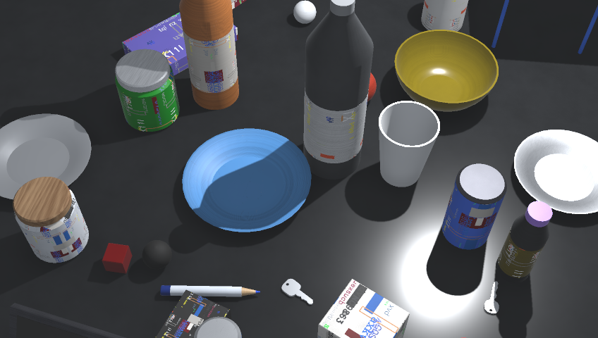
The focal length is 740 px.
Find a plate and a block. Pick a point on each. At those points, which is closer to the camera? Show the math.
Plate: pixel (560, 170), depth ≈ 111.7 cm
Block: pixel (117, 258), depth ≈ 99.1 cm
Comparison: 99.1 < 111.7
Closer to the camera: block
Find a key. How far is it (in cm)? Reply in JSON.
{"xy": [295, 291], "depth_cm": 99.1}
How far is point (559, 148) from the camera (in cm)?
113.8
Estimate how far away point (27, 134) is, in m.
1.147
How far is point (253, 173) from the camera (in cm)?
110.9
